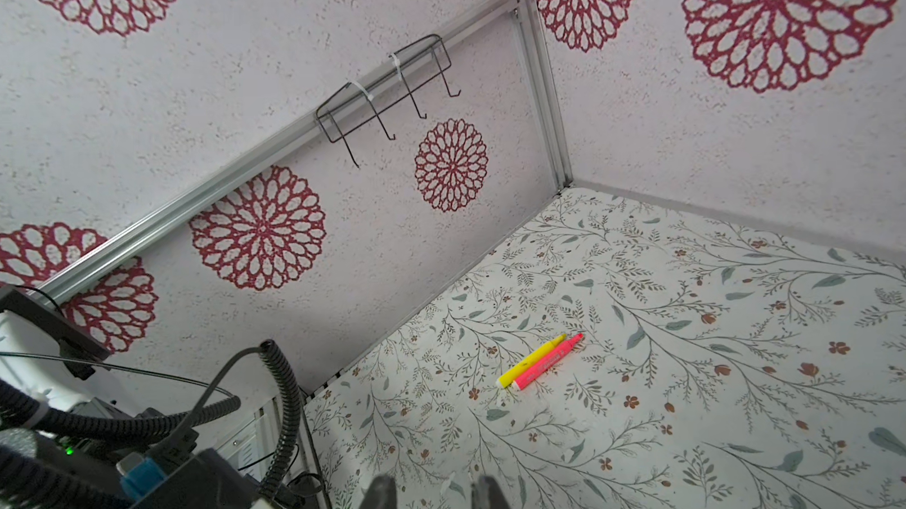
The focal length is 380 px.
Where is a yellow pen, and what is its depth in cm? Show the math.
Position in the image: (546, 348)
Edges: (498, 386), (561, 334)
Apparent span = √((561 - 498)² + (386 - 334)²) = 82 px
Actual span ≈ 11.6 cm
Distance from the camera = focal length · actual span / apparent span = 380 · 11.6 / 82 = 53.8 cm
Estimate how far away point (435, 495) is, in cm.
47.5
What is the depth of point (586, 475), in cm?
41.9
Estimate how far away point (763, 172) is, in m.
0.543
